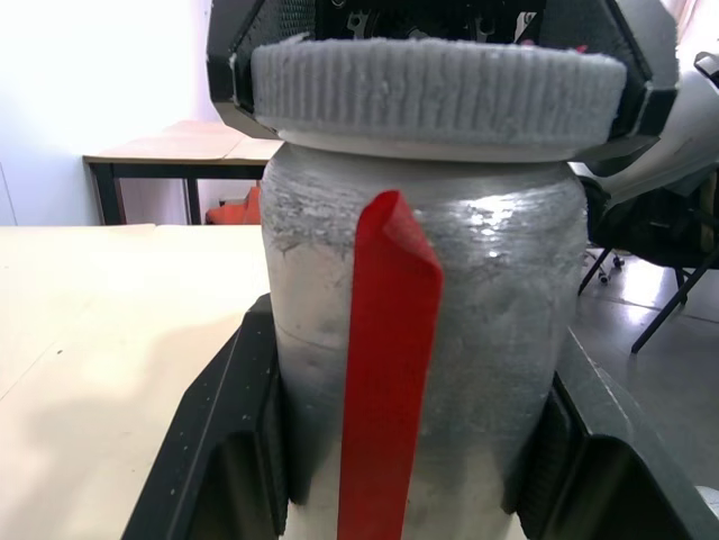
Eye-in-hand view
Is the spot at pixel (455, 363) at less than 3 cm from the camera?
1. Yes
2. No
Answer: 2
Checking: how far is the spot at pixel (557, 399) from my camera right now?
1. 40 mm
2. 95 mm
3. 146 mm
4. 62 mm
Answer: 4
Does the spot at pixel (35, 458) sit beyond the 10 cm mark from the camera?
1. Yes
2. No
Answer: 1
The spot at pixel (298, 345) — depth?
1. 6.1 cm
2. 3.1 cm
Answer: 1
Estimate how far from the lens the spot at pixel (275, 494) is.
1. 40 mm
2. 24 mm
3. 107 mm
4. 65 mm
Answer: 4
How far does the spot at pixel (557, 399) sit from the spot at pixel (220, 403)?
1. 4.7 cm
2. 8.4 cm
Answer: 1
